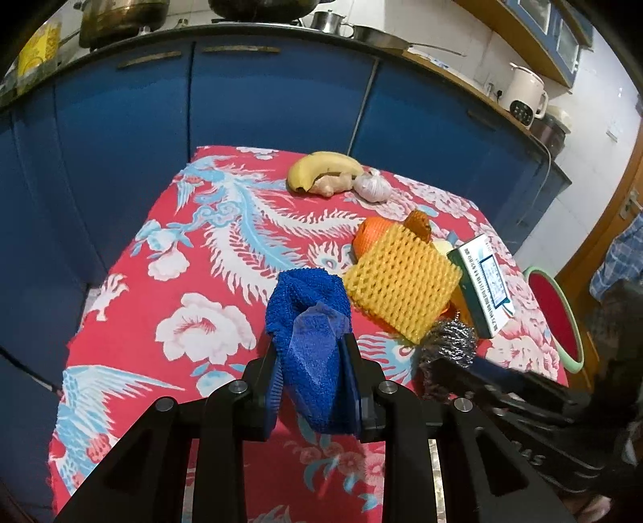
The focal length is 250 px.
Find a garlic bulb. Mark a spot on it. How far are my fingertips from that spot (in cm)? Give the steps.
Where the fingertips would meet: at (315, 340), depth ≈ 13.1 cm
Garlic bulb: at (371, 186), depth ≈ 31.6 cm
Ahead = object depth - fingertip depth = 31.6 - 13.1 = 18.5 cm
Right of the fingertips ≈ 7.6 cm
Down from the fingertips ≈ -15.6 cm
Straight-line distance = √(ahead² + right² + down²) = √(18.5² + 7.6² + (-15.6)²) = 25.4 cm
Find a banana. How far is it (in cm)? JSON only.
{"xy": [318, 164], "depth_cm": 32.4}
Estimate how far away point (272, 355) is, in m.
0.098
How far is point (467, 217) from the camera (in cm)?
40.6
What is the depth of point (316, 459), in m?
0.123
